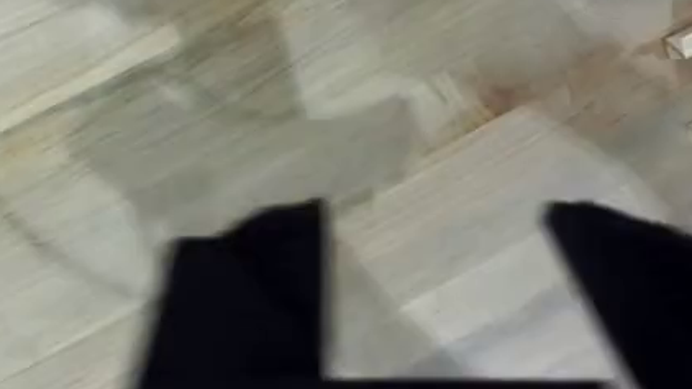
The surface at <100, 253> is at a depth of 37.0 cm.
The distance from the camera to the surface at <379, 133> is 39.8 cm.
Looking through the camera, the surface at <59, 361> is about 37.8 cm away.
